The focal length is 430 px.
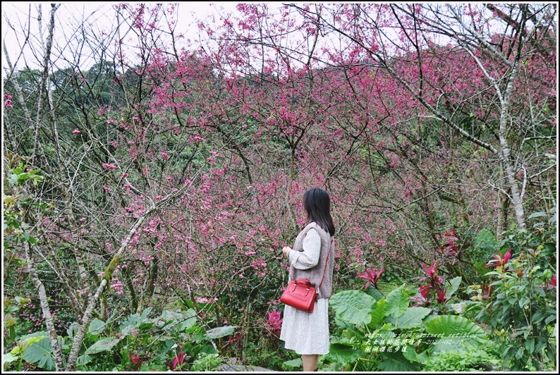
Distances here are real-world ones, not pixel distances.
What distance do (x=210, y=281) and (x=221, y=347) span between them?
59 centimetres

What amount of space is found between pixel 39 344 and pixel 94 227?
1.12m

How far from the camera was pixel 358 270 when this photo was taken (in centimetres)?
438

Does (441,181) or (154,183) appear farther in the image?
(441,181)

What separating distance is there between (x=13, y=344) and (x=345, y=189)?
11.6 feet

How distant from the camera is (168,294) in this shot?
4105 millimetres

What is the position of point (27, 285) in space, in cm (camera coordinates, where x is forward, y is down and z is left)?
(416, 96, 247)

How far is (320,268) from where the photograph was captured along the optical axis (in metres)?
2.81

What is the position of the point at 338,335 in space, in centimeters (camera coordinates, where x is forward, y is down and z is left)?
(404, 141, -55)

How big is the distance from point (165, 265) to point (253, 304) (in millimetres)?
957

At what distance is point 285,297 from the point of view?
9.08 feet

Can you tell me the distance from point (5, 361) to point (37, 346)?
1220mm

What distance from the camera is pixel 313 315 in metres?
2.80

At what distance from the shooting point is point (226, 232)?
3.93 metres

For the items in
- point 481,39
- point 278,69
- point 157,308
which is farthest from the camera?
point 278,69

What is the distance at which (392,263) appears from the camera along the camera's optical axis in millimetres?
4777

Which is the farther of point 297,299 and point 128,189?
point 128,189

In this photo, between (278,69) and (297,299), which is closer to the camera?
(297,299)

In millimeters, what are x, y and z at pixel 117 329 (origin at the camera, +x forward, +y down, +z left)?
(3920, 1310, 1499)

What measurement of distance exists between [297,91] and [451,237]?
2338mm

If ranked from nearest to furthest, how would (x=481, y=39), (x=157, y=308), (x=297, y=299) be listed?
(x=297, y=299) < (x=481, y=39) < (x=157, y=308)

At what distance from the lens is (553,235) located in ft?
8.32

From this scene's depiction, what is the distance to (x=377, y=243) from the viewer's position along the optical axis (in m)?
4.54
